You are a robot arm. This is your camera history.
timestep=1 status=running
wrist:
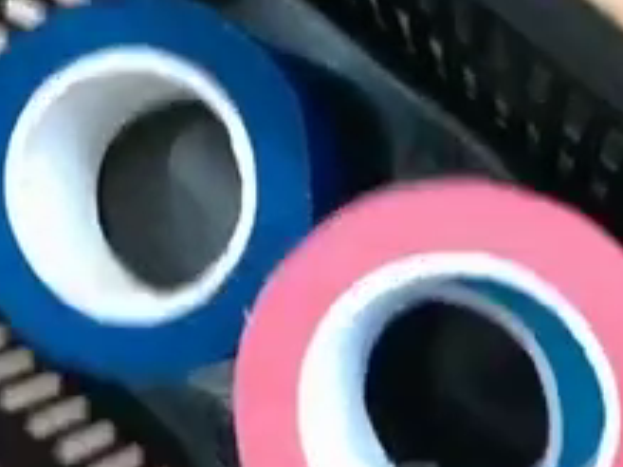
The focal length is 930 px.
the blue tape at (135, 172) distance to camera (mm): 187
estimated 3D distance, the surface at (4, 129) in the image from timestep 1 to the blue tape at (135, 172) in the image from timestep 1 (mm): 28
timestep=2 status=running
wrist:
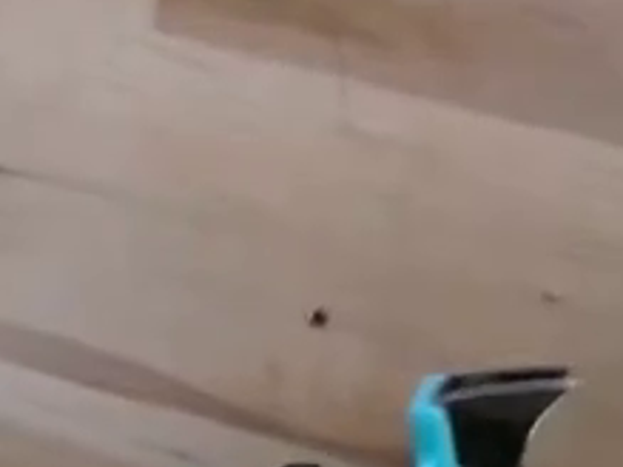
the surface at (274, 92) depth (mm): 124
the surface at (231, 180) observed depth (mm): 124
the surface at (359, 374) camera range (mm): 117
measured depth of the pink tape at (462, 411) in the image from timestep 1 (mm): 161
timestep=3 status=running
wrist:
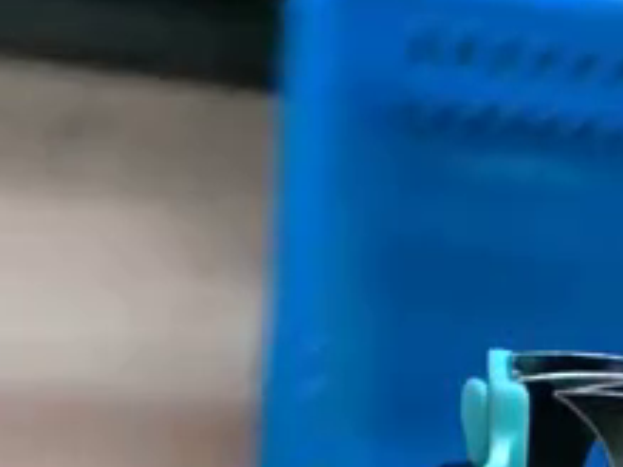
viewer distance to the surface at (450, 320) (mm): 186
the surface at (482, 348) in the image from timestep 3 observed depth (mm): 185
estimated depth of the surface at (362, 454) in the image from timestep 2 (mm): 116
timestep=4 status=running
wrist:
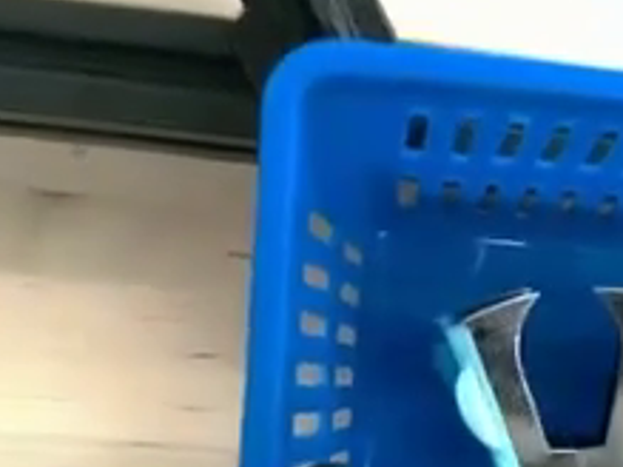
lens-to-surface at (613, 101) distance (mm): 121
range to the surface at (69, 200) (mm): 182
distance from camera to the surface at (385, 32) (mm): 159
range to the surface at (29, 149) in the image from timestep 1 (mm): 164
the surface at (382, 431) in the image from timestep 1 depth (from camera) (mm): 163
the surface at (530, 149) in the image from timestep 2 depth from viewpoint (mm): 113
